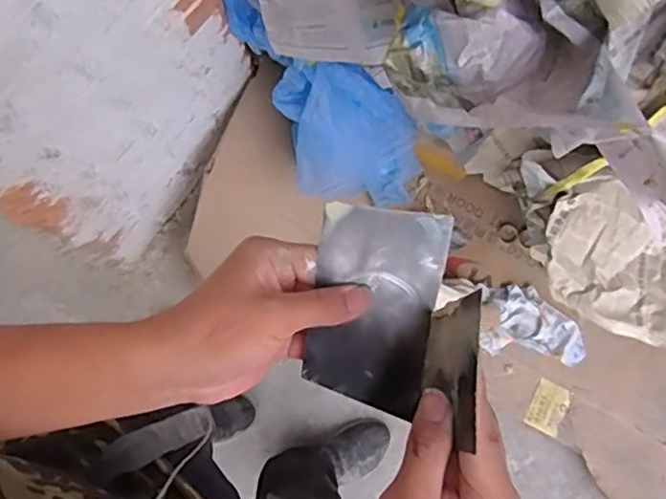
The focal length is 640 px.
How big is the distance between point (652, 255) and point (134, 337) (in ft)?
3.136

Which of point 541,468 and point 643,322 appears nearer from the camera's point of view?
point 643,322

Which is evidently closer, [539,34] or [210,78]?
[539,34]

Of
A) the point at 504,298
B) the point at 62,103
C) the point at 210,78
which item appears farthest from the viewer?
the point at 504,298

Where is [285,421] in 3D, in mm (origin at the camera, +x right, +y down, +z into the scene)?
(-101, 366, 1359)

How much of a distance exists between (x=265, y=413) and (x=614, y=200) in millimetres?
806

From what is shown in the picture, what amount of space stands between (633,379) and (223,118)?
0.977 metres

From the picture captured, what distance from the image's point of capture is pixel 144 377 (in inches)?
13.55

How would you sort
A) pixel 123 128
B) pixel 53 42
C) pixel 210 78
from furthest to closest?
pixel 210 78 > pixel 123 128 > pixel 53 42

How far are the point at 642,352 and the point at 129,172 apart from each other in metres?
1.061

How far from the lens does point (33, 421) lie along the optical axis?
357 millimetres

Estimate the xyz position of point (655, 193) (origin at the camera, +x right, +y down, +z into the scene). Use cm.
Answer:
(37.0, -6.4, 73.1)

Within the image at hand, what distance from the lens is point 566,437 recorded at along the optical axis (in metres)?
1.300

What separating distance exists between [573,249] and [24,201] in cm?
84.8

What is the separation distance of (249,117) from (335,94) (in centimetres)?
26.8

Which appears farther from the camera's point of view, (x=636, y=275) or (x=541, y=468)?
(x=541, y=468)

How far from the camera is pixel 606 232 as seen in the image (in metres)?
1.016

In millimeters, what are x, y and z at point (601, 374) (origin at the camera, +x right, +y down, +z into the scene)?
(544, 253, 1292)

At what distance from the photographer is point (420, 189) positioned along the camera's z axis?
4.446 feet

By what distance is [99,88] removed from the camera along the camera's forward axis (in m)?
0.896

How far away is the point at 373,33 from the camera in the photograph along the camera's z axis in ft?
2.759

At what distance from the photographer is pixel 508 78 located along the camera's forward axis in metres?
0.697

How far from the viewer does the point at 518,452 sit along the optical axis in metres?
1.326
